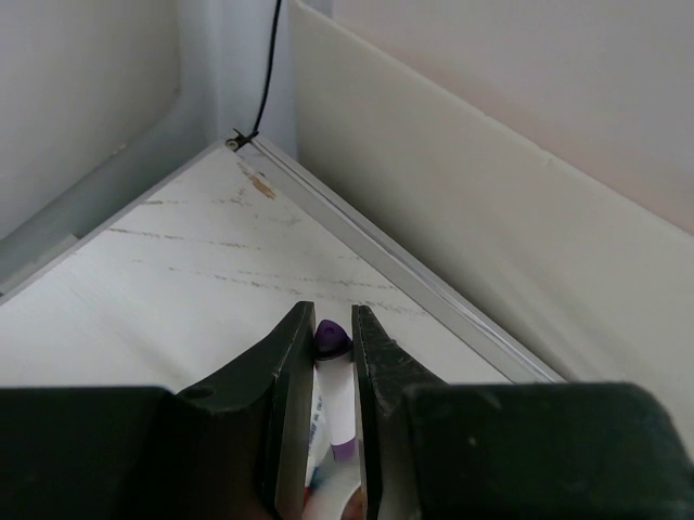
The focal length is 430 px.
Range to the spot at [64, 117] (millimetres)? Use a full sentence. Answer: The distance between the lens and the spot at [64, 117] is 341 mm.
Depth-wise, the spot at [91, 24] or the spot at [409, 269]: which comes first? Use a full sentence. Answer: Between the spot at [91, 24] and the spot at [409, 269], the one more in the foreground is the spot at [91, 24].
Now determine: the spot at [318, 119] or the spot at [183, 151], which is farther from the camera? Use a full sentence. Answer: Between the spot at [318, 119] and the spot at [183, 151], the one lying at greater depth is the spot at [183, 151].
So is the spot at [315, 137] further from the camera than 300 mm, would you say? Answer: yes
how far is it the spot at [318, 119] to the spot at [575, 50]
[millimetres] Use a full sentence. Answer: The spot at [318, 119] and the spot at [575, 50] sit about 251 mm from each other.
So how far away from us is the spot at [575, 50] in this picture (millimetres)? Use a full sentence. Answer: The spot at [575, 50] is at a depth of 234 mm.
